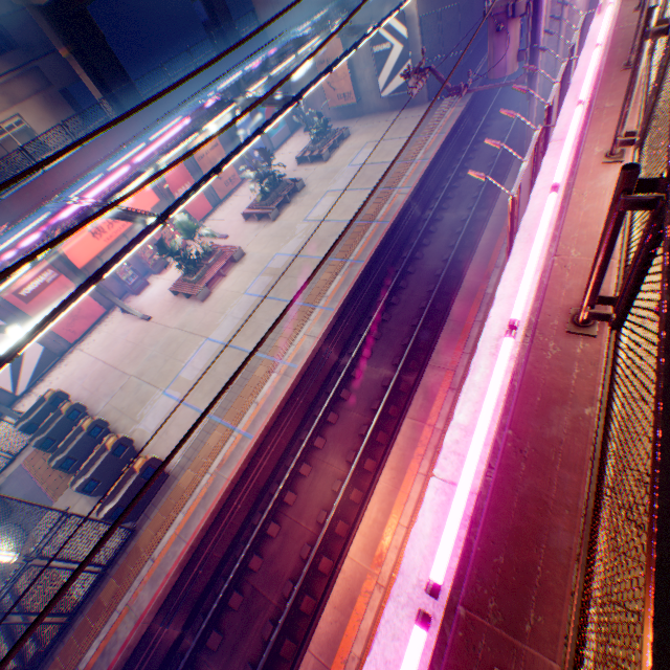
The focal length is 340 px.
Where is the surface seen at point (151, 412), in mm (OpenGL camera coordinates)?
(-7704, -3270, -14047)

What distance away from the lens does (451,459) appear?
10.3ft

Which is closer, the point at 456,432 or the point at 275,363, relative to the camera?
the point at 456,432

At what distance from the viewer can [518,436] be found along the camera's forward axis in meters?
2.36

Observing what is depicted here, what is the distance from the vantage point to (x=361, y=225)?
17578mm

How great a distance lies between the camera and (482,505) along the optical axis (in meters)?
3.00

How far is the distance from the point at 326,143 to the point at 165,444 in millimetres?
22559

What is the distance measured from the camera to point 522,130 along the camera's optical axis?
51.2 feet

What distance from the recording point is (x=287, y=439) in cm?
1248

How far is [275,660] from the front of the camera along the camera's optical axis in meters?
8.66

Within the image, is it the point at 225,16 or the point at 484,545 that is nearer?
the point at 484,545

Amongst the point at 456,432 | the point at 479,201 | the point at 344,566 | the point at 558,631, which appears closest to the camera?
the point at 558,631

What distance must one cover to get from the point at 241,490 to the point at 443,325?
947 centimetres

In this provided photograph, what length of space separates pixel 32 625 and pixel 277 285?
50.9 ft

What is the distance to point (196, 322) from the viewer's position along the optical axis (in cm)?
1705

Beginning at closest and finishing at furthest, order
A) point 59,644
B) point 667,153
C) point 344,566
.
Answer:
1. point 667,153
2. point 344,566
3. point 59,644

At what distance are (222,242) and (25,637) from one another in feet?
72.5

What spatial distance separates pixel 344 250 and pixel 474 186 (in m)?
8.45

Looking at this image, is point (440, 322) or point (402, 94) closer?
point (440, 322)

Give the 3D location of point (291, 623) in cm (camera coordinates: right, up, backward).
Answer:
(-117, -777, -902)

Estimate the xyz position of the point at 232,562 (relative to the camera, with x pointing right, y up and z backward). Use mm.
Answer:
(-3194, -7126, -10484)

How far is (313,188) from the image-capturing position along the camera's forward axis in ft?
72.6

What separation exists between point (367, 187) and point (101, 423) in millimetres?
17824
